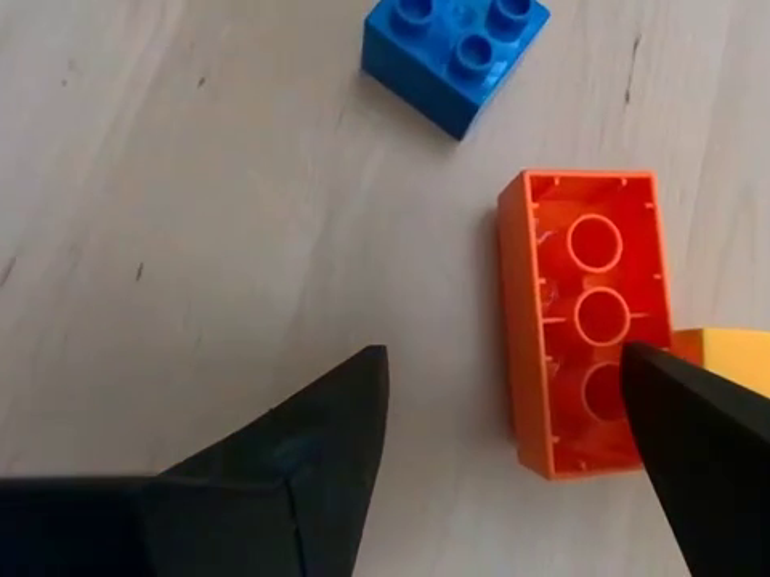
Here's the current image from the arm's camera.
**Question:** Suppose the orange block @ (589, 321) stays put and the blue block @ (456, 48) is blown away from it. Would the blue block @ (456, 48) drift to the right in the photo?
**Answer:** no

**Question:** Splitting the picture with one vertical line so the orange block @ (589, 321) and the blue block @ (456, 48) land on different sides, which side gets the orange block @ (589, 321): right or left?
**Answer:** right

